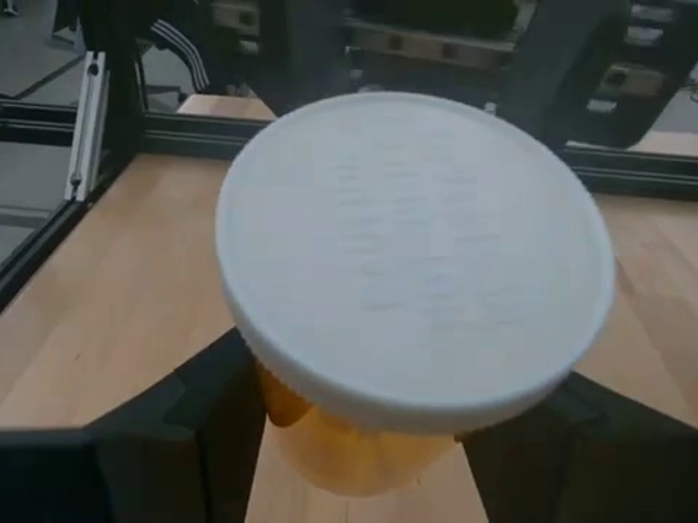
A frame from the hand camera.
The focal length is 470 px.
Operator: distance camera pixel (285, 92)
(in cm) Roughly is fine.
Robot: The camera is 18 centimetres from pixel (285, 92).
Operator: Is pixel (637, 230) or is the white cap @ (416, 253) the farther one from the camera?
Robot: It would be pixel (637, 230).
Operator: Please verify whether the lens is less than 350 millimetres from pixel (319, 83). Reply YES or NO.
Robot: YES.
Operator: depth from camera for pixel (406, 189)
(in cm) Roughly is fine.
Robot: That's 5 centimetres.
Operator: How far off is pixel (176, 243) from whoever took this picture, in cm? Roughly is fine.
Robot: Roughly 39 centimetres.
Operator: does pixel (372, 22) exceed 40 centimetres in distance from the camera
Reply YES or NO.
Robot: NO.
